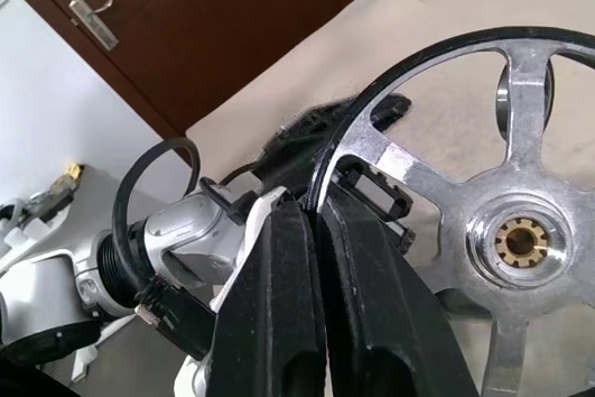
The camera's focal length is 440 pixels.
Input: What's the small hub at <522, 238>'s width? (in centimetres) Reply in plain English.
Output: 1.1 cm, roughly.
